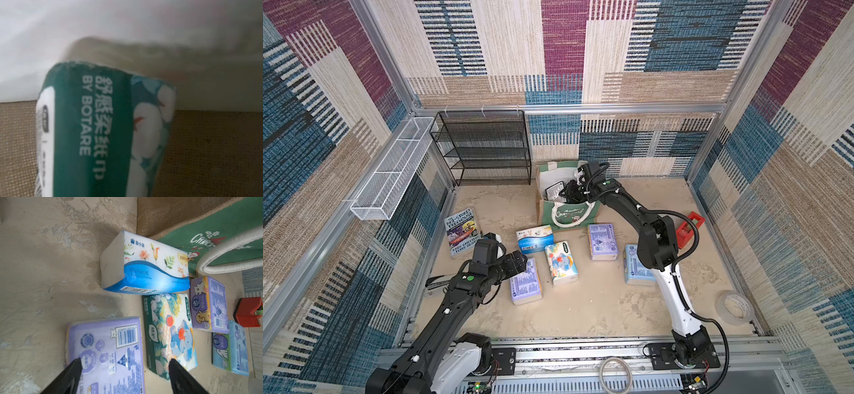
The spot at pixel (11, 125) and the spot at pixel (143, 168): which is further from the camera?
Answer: The spot at pixel (11, 125) is the more distant one.
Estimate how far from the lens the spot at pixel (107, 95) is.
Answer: 0.064 m from the camera.
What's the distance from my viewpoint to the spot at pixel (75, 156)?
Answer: About 0.062 m from the camera.
